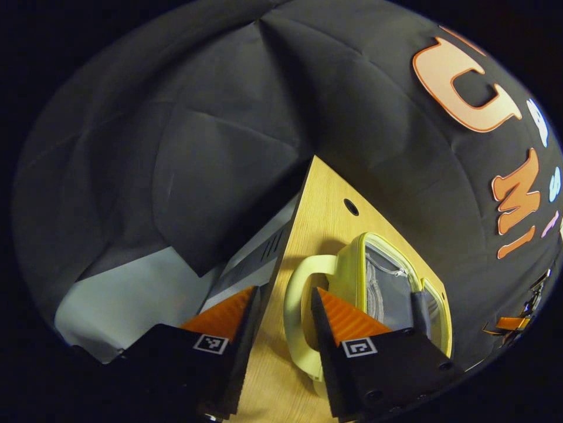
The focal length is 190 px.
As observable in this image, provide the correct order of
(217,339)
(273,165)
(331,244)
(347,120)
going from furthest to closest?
(273,165) → (347,120) → (331,244) → (217,339)

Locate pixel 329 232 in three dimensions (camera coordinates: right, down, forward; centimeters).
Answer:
(9.0, 4.4, 33.7)

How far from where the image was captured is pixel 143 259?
2.397ft

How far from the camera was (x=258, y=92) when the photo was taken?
388 mm

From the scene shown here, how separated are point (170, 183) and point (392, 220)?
2.468 feet

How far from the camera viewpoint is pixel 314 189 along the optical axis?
40.9 centimetres

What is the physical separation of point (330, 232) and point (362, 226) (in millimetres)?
157

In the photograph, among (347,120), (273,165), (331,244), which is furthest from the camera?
(273,165)

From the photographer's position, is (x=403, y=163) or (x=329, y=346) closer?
(x=329, y=346)

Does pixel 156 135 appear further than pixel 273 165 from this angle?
No

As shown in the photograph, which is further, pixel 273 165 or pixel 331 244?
pixel 273 165

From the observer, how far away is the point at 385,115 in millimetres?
365

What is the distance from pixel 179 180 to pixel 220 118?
0.238 m

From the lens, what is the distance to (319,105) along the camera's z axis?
1.331 feet

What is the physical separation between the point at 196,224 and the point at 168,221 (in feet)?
0.372

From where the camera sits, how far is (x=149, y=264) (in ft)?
2.411

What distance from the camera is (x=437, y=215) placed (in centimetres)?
48.0

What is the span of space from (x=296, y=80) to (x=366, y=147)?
277 millimetres

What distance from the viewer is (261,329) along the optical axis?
0.487 ft

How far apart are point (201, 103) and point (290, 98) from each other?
227mm

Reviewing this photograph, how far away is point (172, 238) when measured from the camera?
67.7 centimetres

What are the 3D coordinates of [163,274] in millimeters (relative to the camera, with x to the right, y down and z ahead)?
(-593, 347, 753)

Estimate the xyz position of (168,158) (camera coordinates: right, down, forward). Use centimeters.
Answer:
(-32.0, -17.0, 44.1)
